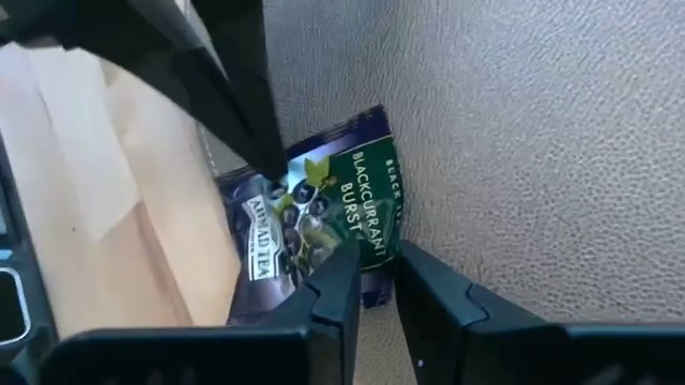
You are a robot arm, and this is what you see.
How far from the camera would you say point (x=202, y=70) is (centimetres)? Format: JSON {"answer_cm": 11.0}
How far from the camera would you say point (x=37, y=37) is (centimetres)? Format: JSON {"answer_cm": 10.5}
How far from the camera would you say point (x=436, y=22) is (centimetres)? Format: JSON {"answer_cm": 11.8}
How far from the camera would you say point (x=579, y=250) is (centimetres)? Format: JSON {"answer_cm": 9.6}
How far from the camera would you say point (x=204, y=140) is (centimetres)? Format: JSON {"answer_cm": 15.9}
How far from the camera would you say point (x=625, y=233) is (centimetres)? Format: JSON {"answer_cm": 9.2}
